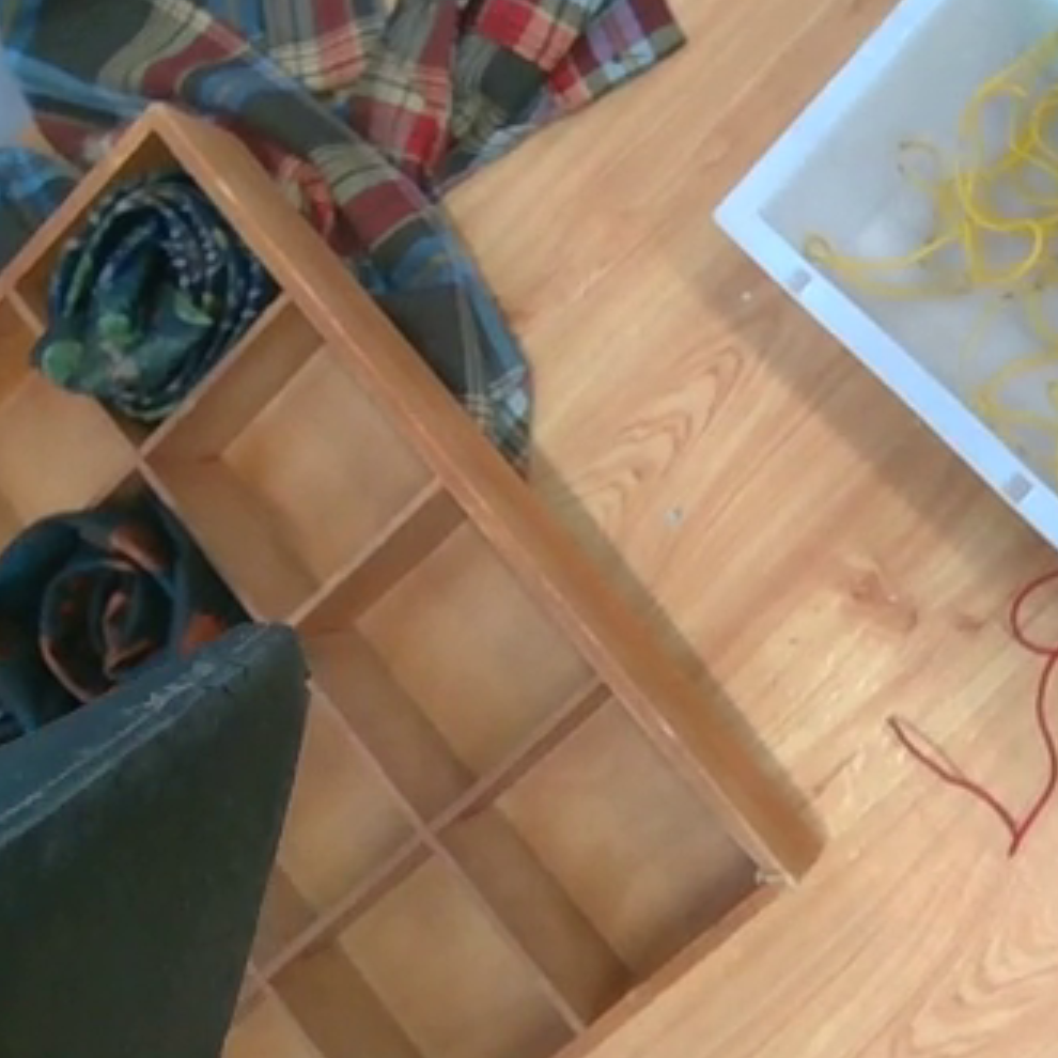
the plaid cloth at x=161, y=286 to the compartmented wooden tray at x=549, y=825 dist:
0.230m
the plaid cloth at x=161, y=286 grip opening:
0.079m
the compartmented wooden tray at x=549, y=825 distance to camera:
0.494m
